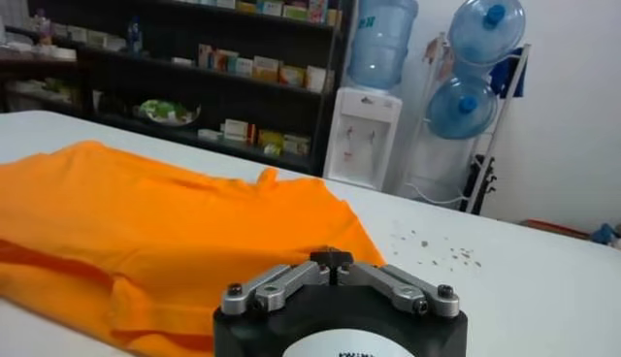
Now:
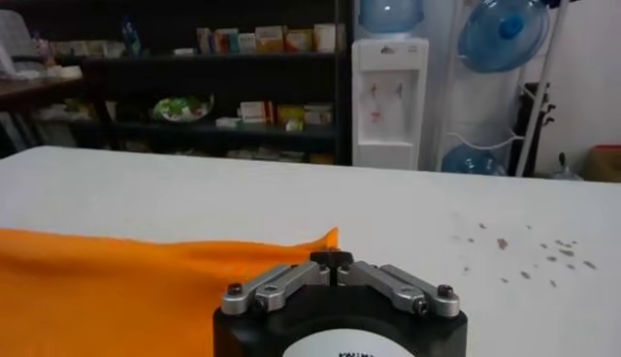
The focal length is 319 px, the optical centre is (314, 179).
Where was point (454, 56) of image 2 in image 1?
[421, 118]
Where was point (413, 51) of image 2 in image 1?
[388, 107]
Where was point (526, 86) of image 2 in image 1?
[476, 157]
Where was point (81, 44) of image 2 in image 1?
[80, 31]
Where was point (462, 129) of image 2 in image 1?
[419, 183]
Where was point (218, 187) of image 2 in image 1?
[213, 172]
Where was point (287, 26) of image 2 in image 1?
[283, 62]
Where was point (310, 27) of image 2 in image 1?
[304, 67]
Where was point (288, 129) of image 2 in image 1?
[266, 152]
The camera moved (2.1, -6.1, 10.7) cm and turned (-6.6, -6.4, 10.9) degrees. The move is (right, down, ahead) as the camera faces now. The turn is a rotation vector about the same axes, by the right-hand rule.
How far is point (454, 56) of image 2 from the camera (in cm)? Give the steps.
In image 1: (421, 118)
Lens distortion: small
With the camera's turn undone = (421, 118) rotated by (6.6, 6.4, -10.9) degrees = (448, 51)
Disparity in x = 448 - 454 = -6 px, too small to triangulate
Depth by eye ≈ 126.4 cm
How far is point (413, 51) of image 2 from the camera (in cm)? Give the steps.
In image 1: (388, 107)
Lens distortion: small
With the camera's turn undone = (388, 107) rotated by (6.6, 6.4, -10.9) degrees = (410, 47)
Disparity in y = 47 - 51 = -4 px, too small to triangulate
Depth by eye ≈ 123.0 cm
